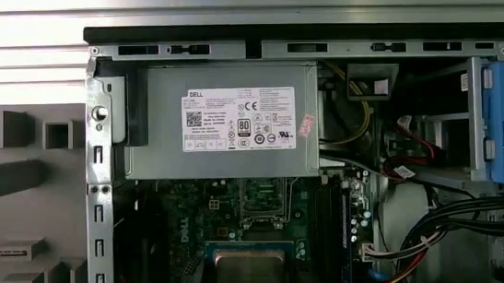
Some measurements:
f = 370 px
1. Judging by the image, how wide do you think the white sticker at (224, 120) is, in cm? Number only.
4
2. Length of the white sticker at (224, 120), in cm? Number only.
8
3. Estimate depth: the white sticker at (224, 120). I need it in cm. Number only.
25
